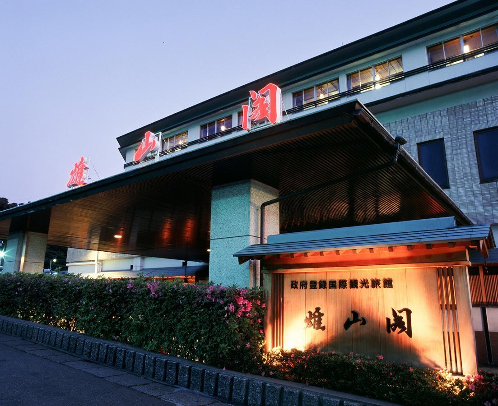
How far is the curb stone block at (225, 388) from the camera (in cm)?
539.8
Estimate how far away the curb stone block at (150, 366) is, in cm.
649.6
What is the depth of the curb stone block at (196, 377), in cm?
580.1
